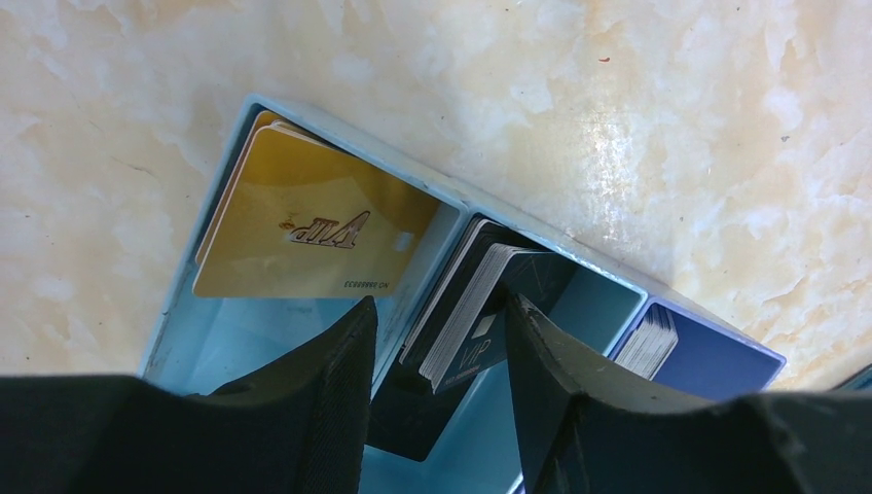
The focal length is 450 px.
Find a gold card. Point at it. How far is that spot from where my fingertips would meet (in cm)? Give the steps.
Where the fingertips would meet: at (443, 305), depth: about 14.9 cm
Gold card: at (325, 220), depth: about 14.5 cm
Ahead = object depth - fingertip depth = 14.5 - 14.9 = -0.4 cm
Right of the fingertips: about -3.8 cm
Down from the fingertips: about -2.8 cm
Distance = sqrt(ahead^2 + right^2 + down^2) = sqrt((-0.4)^2 + (-3.8)^2 + (-2.8)^2) = 4.7 cm
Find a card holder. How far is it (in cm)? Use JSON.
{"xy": [219, 337], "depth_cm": 22.0}
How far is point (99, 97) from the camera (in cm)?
18.5
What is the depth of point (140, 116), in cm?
18.9
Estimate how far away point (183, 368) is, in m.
0.206
